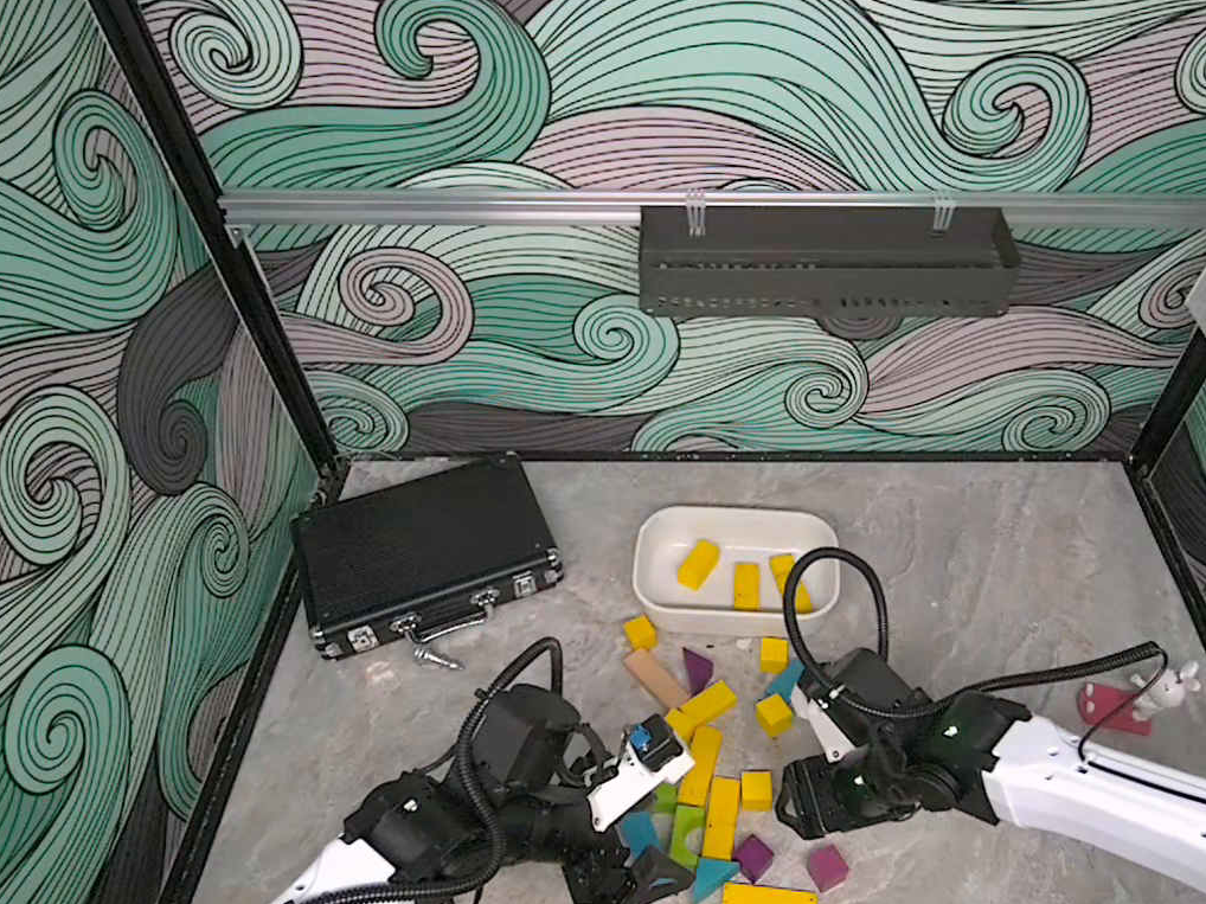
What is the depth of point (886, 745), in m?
0.690
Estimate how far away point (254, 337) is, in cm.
108.4
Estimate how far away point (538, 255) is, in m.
1.036
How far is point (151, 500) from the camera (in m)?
0.892
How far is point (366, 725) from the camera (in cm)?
96.8
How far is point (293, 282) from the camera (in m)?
1.066
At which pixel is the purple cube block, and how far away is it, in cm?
(752, 857), 85.6 cm
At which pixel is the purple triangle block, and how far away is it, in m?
(698, 670), 0.995 m
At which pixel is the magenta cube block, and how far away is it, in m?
(827, 866), 0.863 m
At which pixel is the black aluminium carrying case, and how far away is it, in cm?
(376, 563), 104.0 cm
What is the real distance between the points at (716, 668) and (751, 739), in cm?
9.7
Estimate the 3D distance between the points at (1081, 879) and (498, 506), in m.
0.795
